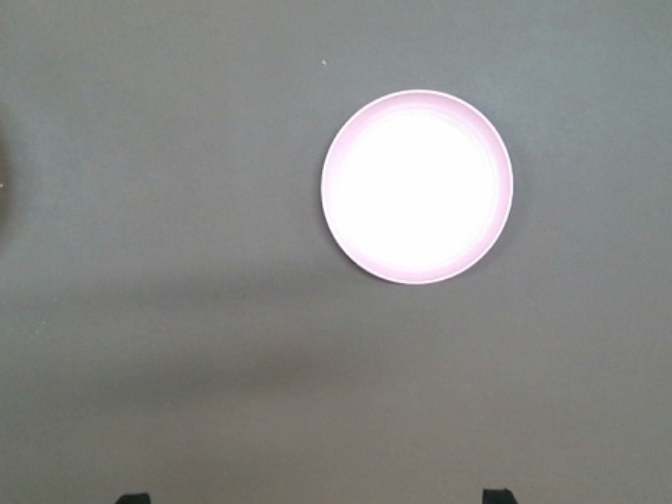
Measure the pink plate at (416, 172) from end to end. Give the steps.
Actual size ≈ 19.9 cm
Edge pixels: (348, 255), (485, 118)
Size in the image = √((485 − 348)² + (255 − 118)²) = 194 px
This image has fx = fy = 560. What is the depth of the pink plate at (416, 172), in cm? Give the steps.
Distance = focal length × actual size / size in the image = 560 × 19.9 / 194 = 57.4 cm
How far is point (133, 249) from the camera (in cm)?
61.8
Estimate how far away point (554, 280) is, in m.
0.617
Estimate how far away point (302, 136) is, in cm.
59.1
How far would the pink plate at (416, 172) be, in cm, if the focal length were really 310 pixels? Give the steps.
Distance = focal length × actual size / size in the image = 310 × 19.9 / 194 = 31.8 cm
